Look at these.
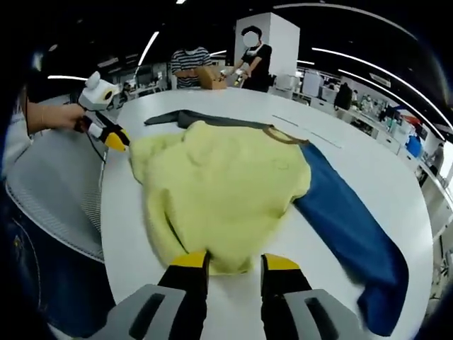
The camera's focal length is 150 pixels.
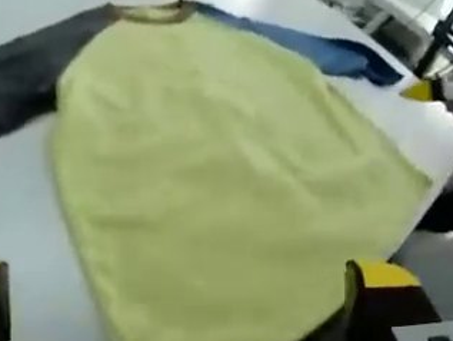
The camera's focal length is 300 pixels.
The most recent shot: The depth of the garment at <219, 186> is 22.4 cm.
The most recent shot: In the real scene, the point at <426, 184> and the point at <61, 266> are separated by 38.7 cm, point to point.
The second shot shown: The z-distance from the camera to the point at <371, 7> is 200.9 cm.
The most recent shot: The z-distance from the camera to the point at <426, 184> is 32.1 cm.
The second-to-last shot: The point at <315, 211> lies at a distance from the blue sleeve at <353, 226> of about 6.6 cm.
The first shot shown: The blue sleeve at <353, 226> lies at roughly 15.1 cm from the camera.
